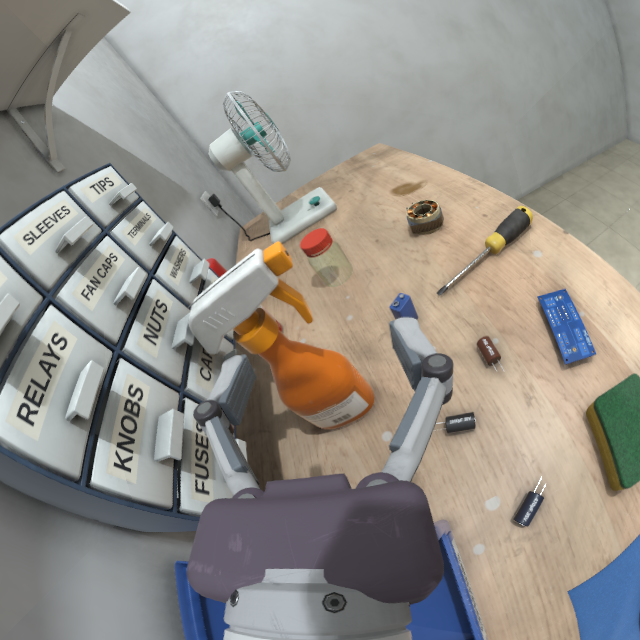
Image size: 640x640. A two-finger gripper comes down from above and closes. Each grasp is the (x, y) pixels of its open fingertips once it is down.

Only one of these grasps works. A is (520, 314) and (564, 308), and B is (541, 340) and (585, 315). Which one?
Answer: B

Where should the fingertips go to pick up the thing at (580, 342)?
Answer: [[541, 334], [587, 321]]

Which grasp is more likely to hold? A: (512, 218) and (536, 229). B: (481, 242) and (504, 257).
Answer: B

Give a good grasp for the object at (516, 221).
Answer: [[494, 226], [506, 262]]

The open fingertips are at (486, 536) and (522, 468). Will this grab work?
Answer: No

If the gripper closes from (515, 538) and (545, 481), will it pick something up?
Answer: Yes

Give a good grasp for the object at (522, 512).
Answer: [[510, 501], [544, 516]]

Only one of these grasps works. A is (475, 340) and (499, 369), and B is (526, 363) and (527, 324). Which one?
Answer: A

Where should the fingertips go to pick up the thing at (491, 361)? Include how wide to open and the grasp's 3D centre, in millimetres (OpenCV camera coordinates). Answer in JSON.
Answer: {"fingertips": [[473, 360], [503, 346]], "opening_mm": 40, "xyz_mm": [188, 38, 266]}

